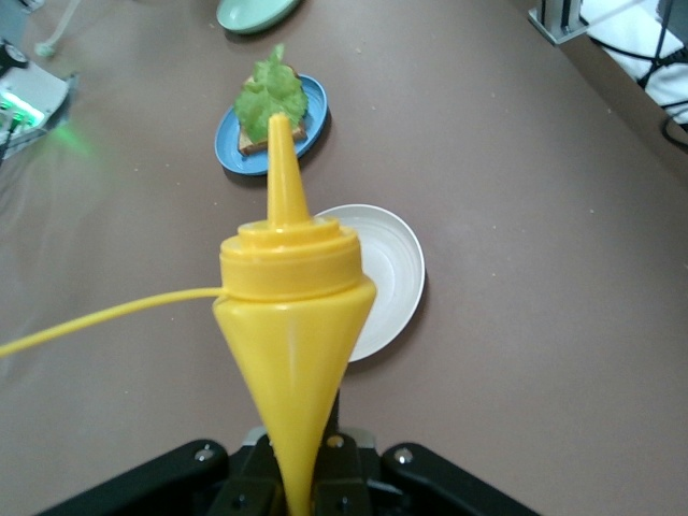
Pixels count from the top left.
Which has the larger depth value, the spot at pixel <218, 300> or the spot at pixel <180, 205>? Answer: The spot at pixel <180, 205>
Along the viewing direction, how far away is the spot at pixel <324, 291>? Report lengths in centimetres. Answer: About 10 centimetres
How far into the scene is the spot at pixel <16, 237>, counting from the camera? Report lengths in centimetres. Answer: About 81 centimetres
